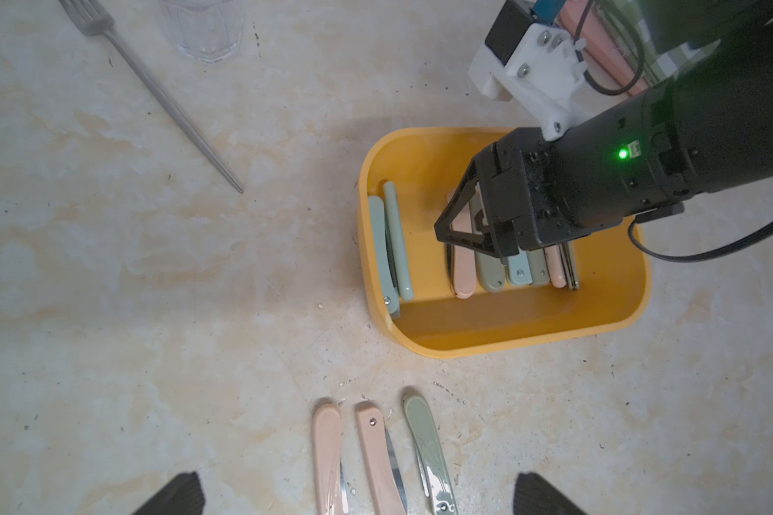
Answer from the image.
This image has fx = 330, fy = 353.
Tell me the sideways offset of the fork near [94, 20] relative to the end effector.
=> It's 8.1 in to the left.
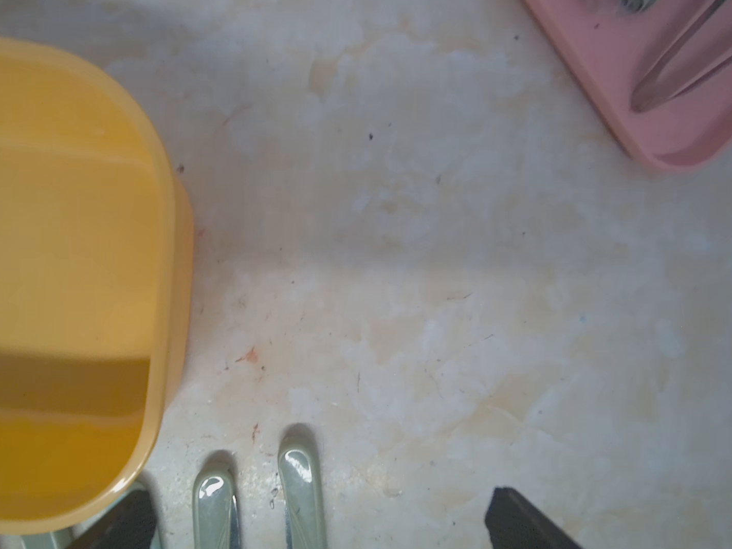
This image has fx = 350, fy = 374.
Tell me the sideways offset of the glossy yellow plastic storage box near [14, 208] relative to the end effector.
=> It's 6.2 in to the left.
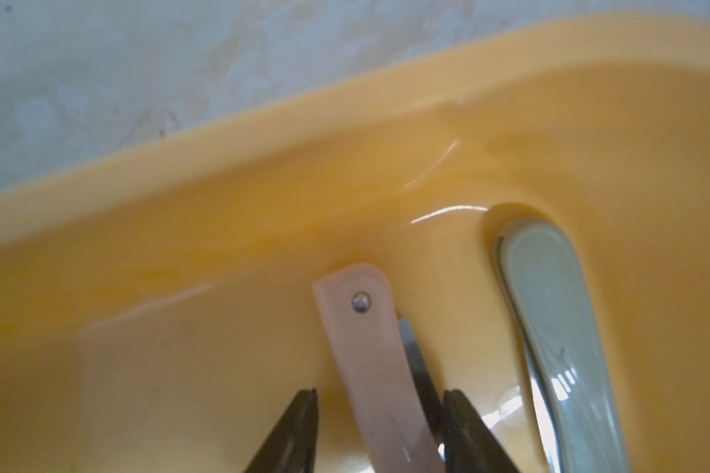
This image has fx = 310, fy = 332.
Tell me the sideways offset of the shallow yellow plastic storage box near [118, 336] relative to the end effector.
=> It's 2.8 in to the left.
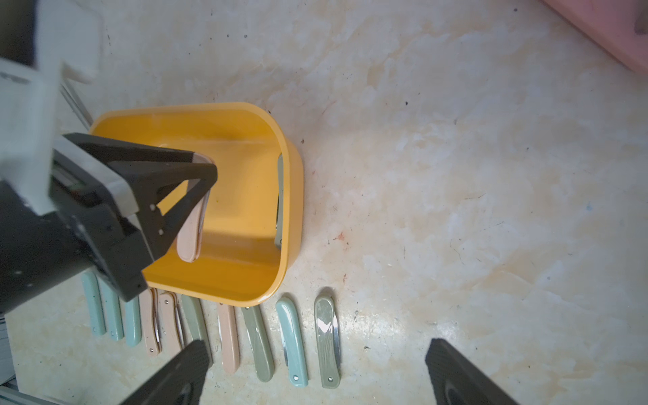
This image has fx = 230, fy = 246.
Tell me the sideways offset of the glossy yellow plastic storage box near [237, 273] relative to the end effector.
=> It's 3.5 in to the left.
